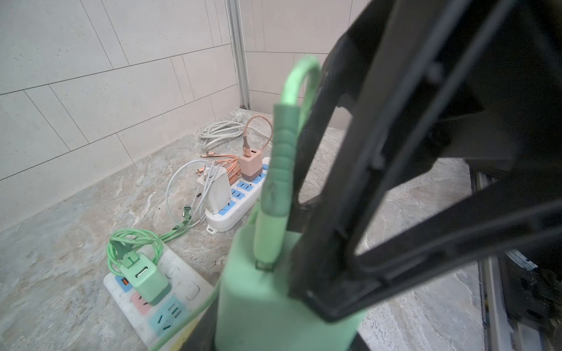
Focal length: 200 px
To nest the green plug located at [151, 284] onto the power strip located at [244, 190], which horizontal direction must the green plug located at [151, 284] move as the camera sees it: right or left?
right

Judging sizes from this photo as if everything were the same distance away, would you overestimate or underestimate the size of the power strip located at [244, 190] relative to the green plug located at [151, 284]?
underestimate

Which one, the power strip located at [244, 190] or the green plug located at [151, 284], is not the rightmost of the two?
the green plug

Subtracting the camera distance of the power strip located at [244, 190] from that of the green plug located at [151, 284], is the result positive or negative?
negative

